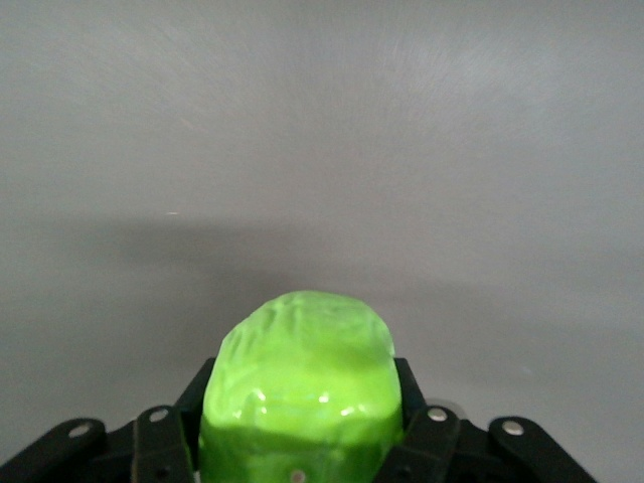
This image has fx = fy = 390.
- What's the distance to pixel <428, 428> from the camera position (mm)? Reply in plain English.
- Relative to the camera, pixel <428, 428> sits at a depth of 106mm.
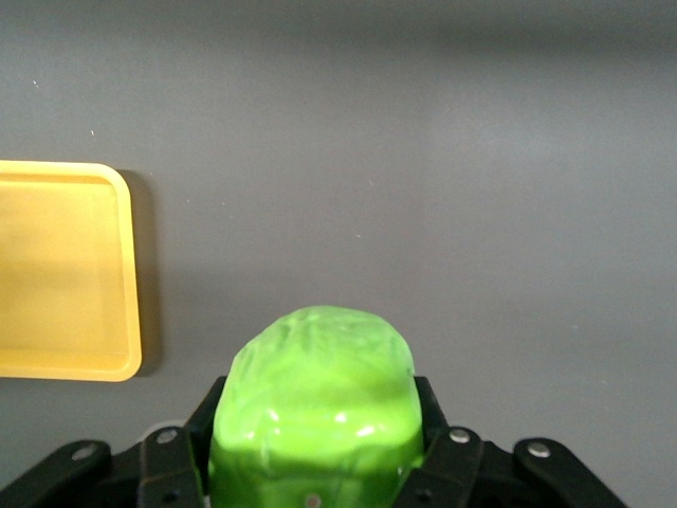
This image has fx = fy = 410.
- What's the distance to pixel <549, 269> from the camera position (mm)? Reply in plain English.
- Relative to the camera, pixel <549, 269> sits at a depth of 487mm.
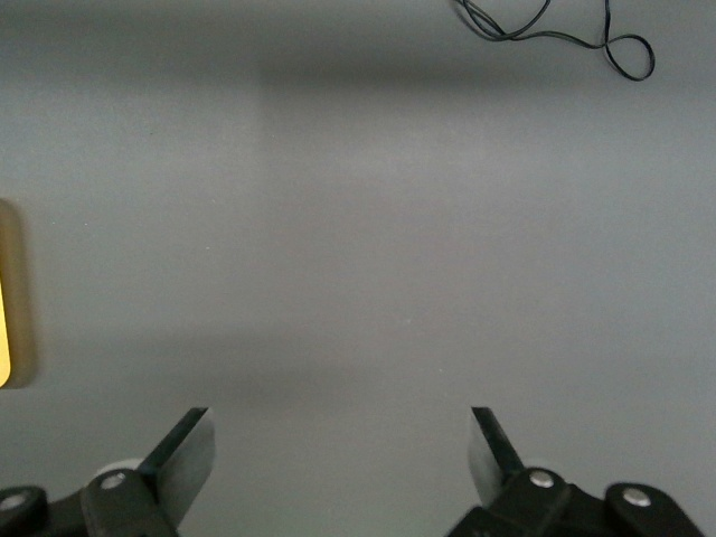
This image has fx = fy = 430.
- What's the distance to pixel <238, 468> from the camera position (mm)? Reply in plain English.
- Relative to the camera, pixel <238, 468> sits at a depth of 627mm.
